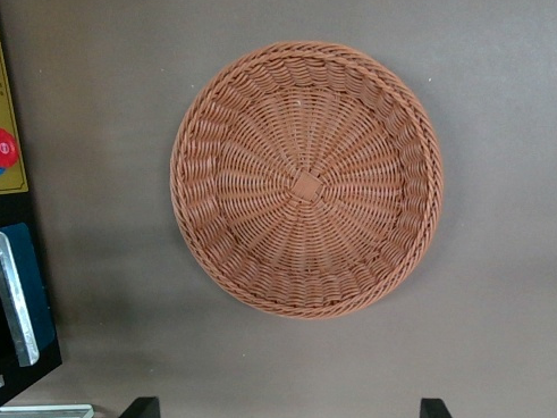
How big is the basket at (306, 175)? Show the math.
Real size ≈ 28.8 cm
Opposite edges: (210, 82), (405, 277)
Size in pixels = sqrt((405 - 210)^2 + (277 - 82)^2) = 276 px
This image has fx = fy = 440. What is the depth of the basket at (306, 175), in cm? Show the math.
Distance from the camera = focal length * real size / size in pixels = 440 * 28.8 / 276 = 45.9 cm
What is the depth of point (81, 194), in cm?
54.3
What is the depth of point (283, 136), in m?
0.493
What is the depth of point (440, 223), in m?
0.520
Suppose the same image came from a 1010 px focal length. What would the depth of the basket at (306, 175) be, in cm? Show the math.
Distance from the camera = focal length * real size / size in pixels = 1010 * 28.8 / 276 = 105.4 cm
